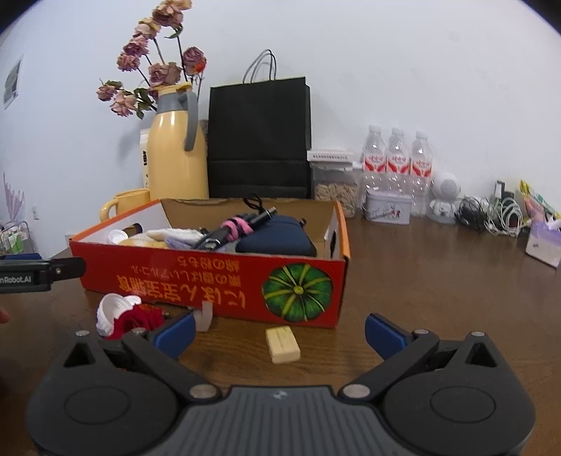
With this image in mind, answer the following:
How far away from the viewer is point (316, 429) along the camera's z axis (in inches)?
1.71

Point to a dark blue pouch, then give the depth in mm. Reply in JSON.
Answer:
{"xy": [276, 239], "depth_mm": 235}

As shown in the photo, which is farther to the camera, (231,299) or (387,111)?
(387,111)

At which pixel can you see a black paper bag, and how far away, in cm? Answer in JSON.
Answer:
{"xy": [259, 137], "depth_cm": 57.7}

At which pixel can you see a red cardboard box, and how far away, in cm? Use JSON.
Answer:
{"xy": [217, 284], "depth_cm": 22.8}

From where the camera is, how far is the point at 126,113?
1.674 ft

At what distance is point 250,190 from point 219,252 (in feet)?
1.385

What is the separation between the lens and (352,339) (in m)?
0.217

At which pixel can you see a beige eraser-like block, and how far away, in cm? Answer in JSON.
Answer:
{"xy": [282, 344], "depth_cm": 19.6}

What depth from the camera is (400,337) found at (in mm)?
96

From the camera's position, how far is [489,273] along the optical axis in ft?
1.050

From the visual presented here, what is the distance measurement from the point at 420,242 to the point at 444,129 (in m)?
0.384

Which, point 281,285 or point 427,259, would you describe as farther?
point 427,259

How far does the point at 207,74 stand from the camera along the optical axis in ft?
2.057

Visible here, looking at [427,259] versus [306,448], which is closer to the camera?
[306,448]

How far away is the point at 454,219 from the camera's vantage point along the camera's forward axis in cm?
59.3

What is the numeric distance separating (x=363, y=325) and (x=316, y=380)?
0.268ft

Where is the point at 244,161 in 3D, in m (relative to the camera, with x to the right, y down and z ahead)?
(-0.089, -0.223, 0.604)

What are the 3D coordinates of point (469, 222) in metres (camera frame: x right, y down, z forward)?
(0.498, -0.081, 0.557)

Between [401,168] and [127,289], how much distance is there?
0.629 meters

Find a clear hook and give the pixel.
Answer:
[205,315]

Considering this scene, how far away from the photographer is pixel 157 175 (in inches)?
19.79
